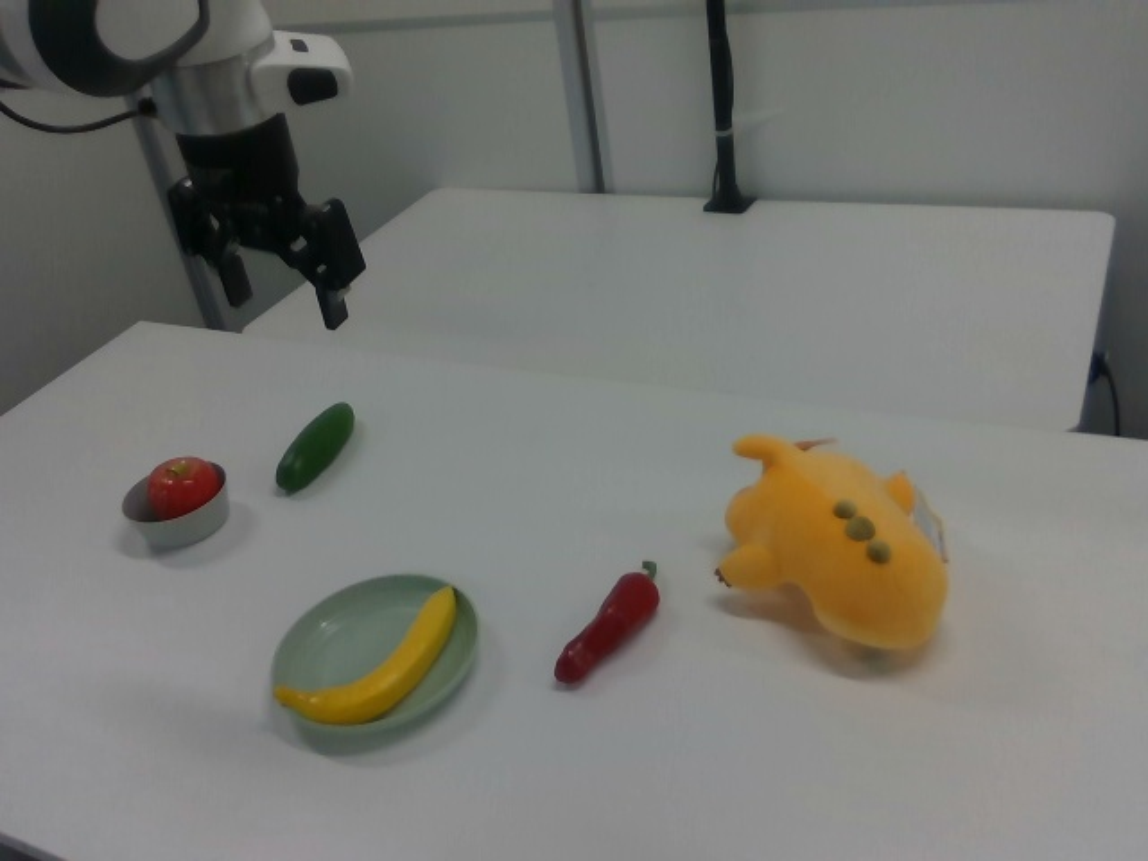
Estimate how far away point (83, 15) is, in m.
0.58
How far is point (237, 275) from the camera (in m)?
0.86
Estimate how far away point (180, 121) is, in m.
0.71
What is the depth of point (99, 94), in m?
0.62
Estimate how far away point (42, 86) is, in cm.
62.3
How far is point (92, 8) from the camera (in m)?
0.58
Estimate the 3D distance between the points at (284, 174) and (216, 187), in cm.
4.7
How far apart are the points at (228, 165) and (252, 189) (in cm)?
2.2
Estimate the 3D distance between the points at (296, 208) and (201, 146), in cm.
7.7
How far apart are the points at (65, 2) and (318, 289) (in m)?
0.28
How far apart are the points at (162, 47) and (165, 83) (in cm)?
7.5
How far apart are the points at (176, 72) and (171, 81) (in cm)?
0.8
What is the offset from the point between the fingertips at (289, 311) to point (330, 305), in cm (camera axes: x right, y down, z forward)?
4.1, 0.0, -3.6
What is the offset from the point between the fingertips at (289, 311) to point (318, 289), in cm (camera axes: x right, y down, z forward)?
3.3, -1.1, -4.6
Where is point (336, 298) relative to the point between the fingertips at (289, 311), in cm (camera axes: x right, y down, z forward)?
4.6, -0.5, -4.2
